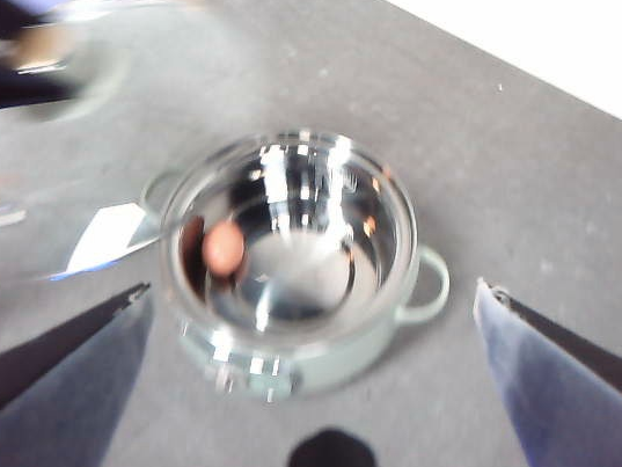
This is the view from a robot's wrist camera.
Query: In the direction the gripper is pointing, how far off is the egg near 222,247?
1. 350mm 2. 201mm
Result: 1.
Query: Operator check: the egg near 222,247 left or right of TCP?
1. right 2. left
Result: 2.
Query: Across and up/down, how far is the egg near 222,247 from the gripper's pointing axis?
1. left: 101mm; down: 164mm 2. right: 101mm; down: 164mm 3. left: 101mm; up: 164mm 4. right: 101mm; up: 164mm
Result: 1.
